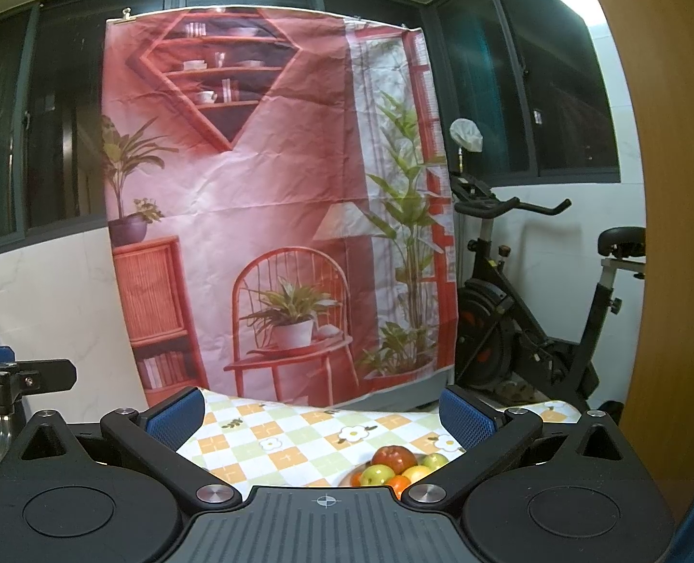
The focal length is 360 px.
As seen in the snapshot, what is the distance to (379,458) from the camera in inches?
18.47

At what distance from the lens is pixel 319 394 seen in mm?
1261

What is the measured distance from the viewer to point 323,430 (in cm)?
65.6

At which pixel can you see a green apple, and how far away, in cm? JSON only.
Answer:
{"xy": [377, 476], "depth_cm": 42.3}

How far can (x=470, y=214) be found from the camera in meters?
1.247

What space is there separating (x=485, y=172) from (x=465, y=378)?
1106 millimetres

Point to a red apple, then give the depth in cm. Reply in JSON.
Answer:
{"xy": [393, 457], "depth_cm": 46.1}

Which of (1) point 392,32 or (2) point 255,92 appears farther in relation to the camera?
(1) point 392,32

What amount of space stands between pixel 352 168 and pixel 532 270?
968 mm

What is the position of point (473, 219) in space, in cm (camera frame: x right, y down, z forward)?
(56.0, -27.9, 151.2)

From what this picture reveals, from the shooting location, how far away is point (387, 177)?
1292 millimetres

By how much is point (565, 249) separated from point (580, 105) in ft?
2.183

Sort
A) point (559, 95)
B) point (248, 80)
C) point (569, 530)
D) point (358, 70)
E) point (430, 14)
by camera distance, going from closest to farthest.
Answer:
point (569, 530) < point (248, 80) < point (358, 70) < point (559, 95) < point (430, 14)

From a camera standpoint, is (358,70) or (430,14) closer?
(358,70)

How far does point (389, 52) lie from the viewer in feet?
4.077

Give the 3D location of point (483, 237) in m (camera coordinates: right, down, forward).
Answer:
(0.580, -0.193, 1.445)

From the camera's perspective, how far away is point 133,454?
62 mm

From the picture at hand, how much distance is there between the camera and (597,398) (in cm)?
123.6

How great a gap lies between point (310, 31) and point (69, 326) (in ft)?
4.716
